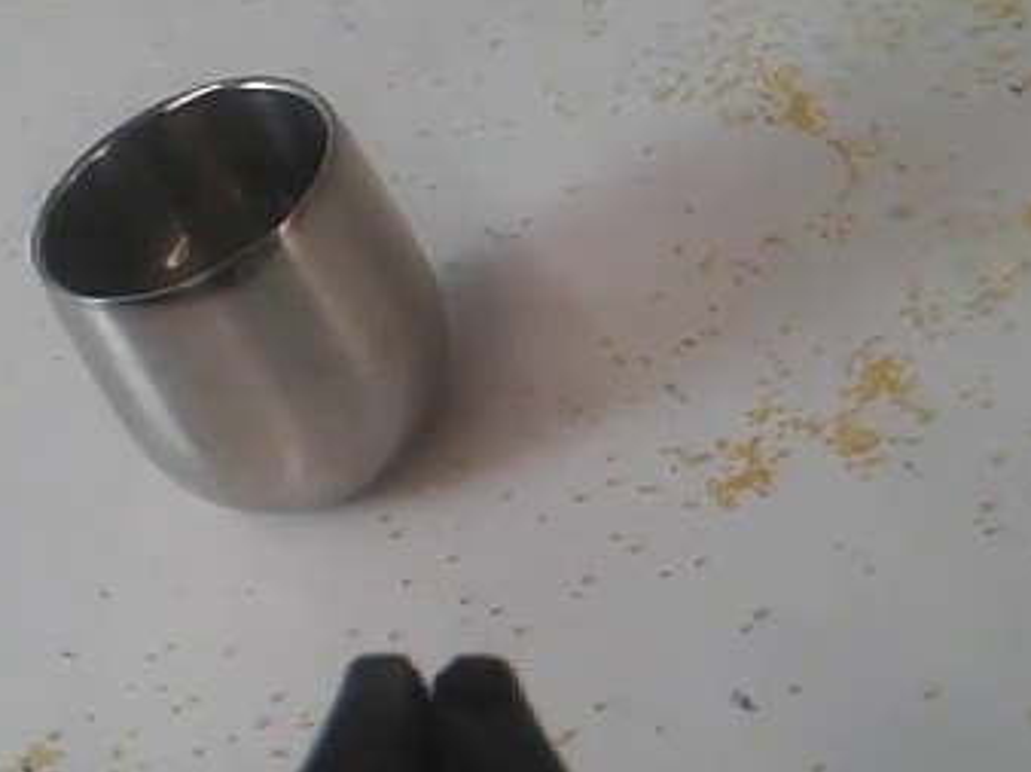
The estimated width of the small steel cup near x=233, y=266 is 7.0 centimeters.
The small steel cup near x=233, y=266 sits 27.6 centimeters from the camera.
